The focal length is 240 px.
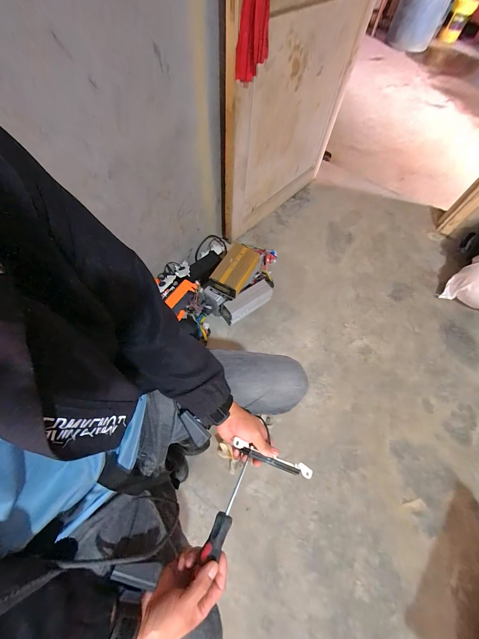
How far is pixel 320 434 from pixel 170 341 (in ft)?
2.43

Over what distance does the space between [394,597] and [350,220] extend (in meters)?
1.52

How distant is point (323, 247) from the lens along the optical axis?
125.9 centimetres

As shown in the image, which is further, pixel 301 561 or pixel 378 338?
pixel 378 338

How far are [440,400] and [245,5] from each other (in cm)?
152.0

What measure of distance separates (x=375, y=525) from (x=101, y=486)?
86.5cm

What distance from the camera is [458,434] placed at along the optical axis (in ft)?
2.91

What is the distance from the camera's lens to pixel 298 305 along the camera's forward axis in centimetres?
112.9

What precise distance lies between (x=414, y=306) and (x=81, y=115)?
138.3 cm

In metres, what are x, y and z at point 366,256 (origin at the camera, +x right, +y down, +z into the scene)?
(0.649, -0.323, 1.228)

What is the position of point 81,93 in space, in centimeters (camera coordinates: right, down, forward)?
(-32.5, -46.4, 49.3)

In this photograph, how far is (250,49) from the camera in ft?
2.87

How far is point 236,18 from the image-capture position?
76.4 centimetres

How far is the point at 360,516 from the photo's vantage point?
0.77 meters

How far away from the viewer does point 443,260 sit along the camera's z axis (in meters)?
1.24

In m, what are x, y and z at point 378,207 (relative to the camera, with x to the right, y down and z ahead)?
(0.796, -0.640, 1.371)

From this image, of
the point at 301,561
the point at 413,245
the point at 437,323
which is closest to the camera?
the point at 301,561

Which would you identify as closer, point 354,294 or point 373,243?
point 354,294

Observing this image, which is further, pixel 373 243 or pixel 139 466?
pixel 373 243

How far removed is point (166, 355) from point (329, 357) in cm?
81.5

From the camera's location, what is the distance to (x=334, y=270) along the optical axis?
118.4cm

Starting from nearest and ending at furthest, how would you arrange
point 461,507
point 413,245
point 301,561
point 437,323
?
point 301,561, point 461,507, point 437,323, point 413,245

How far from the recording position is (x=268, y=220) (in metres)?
1.34
